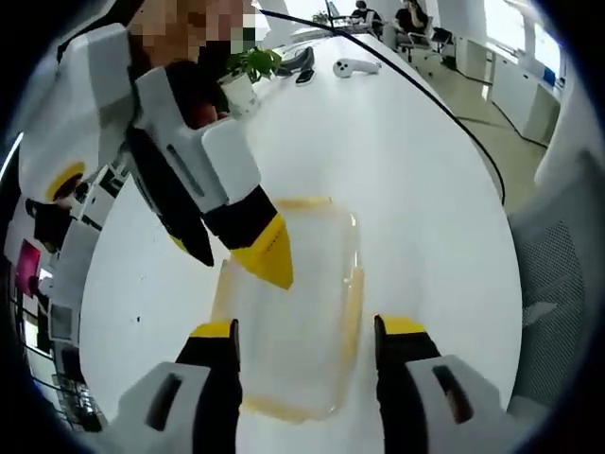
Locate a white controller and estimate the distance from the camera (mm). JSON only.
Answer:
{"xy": [354, 64], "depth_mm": 408}

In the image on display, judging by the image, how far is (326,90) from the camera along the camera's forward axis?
42.3cm

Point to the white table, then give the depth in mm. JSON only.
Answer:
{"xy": [416, 170], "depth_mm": 242}

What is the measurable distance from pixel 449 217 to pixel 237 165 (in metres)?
0.239

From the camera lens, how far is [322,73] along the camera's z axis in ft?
1.643

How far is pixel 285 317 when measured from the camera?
0.653 feet

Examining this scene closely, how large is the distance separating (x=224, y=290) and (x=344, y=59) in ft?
2.017

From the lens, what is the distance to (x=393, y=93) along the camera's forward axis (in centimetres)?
35.6

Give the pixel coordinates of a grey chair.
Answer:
(558, 274)

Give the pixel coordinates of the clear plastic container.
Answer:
(307, 312)

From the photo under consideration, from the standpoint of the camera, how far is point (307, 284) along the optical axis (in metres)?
0.211

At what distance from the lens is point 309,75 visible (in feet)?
1.580

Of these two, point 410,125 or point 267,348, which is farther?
point 410,125

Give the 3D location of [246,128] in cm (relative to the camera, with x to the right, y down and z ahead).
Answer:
(-14.4, -23.4, 42.0)

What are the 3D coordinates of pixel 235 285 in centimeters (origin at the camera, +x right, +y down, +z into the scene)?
(-8.9, 7.3, 23.2)

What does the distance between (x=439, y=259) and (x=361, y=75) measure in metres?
0.537

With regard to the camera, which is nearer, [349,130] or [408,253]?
[408,253]

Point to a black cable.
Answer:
(442, 106)

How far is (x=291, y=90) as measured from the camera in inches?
18.69

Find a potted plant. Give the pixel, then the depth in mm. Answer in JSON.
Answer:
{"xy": [244, 74], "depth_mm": 367}

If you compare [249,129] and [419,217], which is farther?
[249,129]

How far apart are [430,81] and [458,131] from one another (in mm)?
2612

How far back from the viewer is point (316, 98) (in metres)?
0.408
